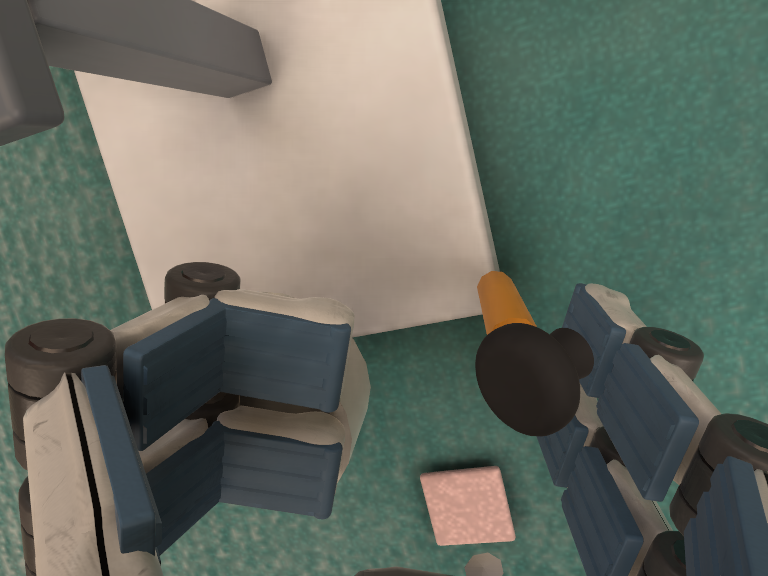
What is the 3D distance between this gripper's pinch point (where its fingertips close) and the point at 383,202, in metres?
0.051

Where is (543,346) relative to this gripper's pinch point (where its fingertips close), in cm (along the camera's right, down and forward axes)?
(1.3, -1.1, -6.6)

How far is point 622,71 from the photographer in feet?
0.537

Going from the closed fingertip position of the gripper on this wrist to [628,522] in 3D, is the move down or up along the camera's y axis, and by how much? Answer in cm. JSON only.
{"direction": "down", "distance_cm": 2.7}

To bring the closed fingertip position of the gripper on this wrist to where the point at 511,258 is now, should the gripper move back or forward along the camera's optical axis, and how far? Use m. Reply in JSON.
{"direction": "forward", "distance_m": 0.035}

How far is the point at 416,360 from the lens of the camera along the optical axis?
19.9 cm

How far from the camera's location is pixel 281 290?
0.609 feet

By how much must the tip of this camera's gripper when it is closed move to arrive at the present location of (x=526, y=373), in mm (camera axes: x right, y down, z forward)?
(11, -7, -65)

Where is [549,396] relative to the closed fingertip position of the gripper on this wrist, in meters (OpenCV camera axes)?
(0.014, -0.004, -0.066)

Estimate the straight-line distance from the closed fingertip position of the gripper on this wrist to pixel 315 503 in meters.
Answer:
0.045

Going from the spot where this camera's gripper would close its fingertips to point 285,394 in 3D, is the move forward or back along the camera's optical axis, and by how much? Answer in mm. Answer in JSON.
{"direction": "back", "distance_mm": 36}

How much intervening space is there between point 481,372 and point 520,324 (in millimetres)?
11

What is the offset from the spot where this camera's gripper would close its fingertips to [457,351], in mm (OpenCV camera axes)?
(15, 2, 47)

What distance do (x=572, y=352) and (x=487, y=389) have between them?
1.5 centimetres

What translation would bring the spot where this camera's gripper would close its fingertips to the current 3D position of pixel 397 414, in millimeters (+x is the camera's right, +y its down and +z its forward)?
(-5, 26, 57)

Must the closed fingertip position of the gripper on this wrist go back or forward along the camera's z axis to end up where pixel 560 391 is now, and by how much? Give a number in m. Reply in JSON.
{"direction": "back", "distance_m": 0.067}

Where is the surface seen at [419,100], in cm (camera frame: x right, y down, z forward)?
(1.0, -5.3, 16.2)

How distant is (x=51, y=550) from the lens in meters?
0.061

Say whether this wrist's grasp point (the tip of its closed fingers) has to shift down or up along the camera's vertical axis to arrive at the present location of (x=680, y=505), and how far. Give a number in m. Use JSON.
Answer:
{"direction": "down", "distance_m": 0.019}

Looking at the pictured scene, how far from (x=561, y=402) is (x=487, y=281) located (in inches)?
2.71
